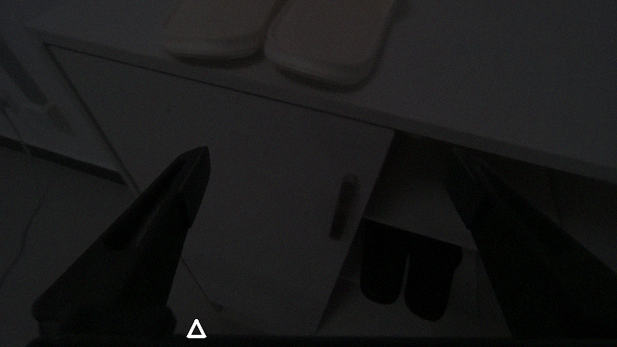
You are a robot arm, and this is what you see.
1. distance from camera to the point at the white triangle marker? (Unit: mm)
Roughly 735 millimetres
